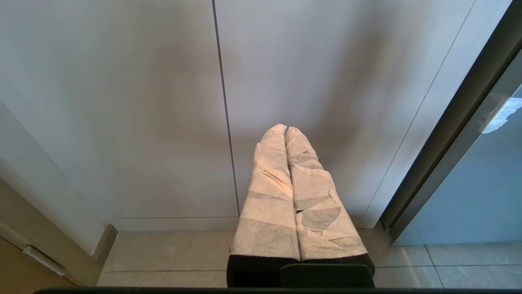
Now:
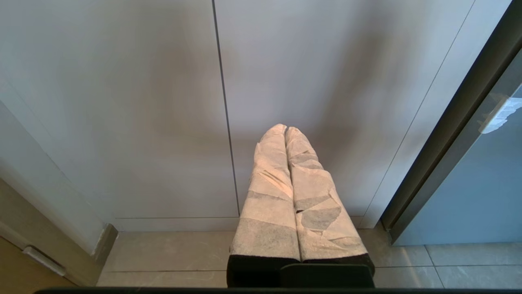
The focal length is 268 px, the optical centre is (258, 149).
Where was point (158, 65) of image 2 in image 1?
[157, 65]
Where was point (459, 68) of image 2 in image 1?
[460, 68]
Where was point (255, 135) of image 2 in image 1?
[255, 135]
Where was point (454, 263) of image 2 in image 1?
[454, 263]
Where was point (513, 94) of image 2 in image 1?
[513, 94]
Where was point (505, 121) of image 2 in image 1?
[506, 121]
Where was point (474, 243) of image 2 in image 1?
[474, 243]
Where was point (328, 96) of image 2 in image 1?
[328, 96]
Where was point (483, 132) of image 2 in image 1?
[483, 132]
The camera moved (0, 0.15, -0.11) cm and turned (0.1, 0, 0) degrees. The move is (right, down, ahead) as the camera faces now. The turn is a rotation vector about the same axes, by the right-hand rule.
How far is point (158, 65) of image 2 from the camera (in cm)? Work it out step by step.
Same point in image 1: (157, 65)
Lens distortion: small
Corrected for the turn = (157, 65) rotated by (-0.1, 0, 0) degrees = (157, 66)
Parallax in x = 157 - 158 = -1 px, too small to triangulate
Depth ≈ 53.8 cm
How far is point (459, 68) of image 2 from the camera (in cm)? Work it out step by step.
Same point in image 1: (460, 68)
Lens distortion: small
Corrected for the turn = (460, 68) rotated by (-0.1, 0, 0) degrees = (460, 69)
Parallax in x = 460 - 459 = 1 px, too small to triangulate
Depth ≈ 56.7 cm
